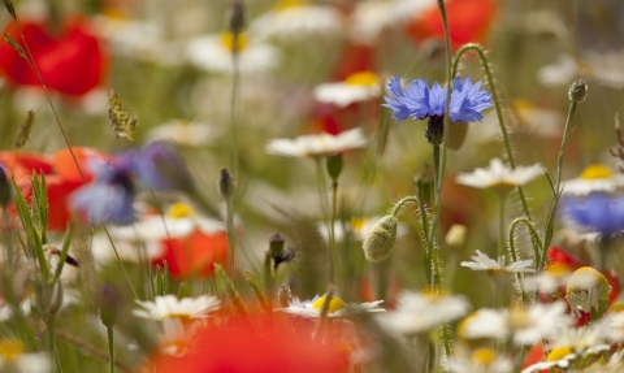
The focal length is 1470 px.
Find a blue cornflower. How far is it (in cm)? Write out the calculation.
Position in the image: (436, 103)
Endpoints: (382, 104), (490, 104)
Size in the image = 490 - 382 = 108 px
Real size ≈ 4.2 cm
Depth = focal length × real size / size in the image = 1470 × 4.2 / 108 = 57.2 cm
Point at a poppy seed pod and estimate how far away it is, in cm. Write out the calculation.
Position in the image: (381, 239)
Endpoints: (369, 260), (393, 216)
Size in the image = √((393 - 369)² + (260 - 216)²) = 50 px
Real size ≈ 2.0 cm
Depth = focal length × real size / size in the image = 1470 × 2.0 / 50 = 58.8 cm
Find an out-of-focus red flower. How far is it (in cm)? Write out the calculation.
Position in the image: (194, 254)
Endpoints: (152, 263), (226, 247)
Size in the image = √((226 - 152)² + (263 - 247)²) = 76 px
Real size ≈ 4.1 cm
Depth = focal length × real size / size in the image = 1470 × 4.1 / 76 = 79.3 cm
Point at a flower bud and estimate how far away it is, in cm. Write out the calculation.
Position in the image: (586, 290)
Endpoints: (580, 316), (593, 269)
Size in the image = √((593 - 580)² + (316 - 269)²) = 49 px
Real size ≈ 1.9 cm
Depth = focal length × real size / size in the image = 1470 × 1.9 / 49 = 57.0 cm
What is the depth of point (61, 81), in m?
0.94
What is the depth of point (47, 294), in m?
0.51
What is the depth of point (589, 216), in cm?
61.1
